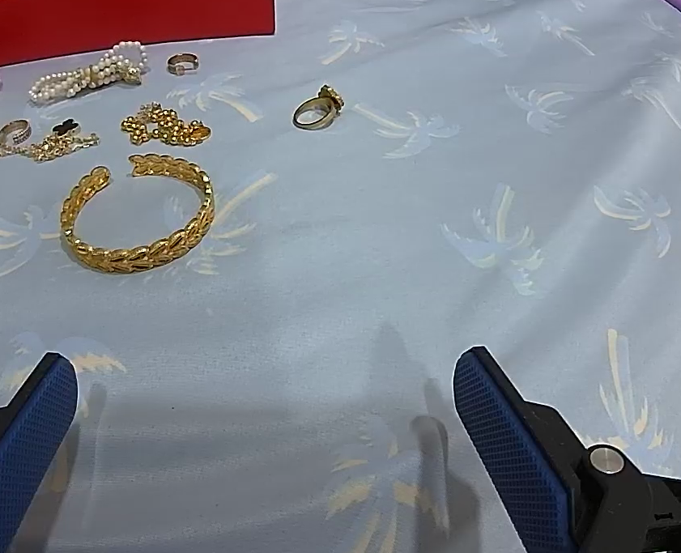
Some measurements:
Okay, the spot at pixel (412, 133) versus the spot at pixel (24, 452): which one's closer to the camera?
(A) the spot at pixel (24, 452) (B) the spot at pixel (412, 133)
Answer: (A)
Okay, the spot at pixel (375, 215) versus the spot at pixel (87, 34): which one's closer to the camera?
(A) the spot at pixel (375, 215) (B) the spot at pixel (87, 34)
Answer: (A)
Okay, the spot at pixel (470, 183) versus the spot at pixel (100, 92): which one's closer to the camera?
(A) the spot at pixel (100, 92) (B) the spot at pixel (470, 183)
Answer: (B)
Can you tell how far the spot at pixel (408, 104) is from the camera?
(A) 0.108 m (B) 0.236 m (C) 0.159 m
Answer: (B)
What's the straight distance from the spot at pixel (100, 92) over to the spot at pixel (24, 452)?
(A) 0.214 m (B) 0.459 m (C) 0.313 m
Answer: (A)
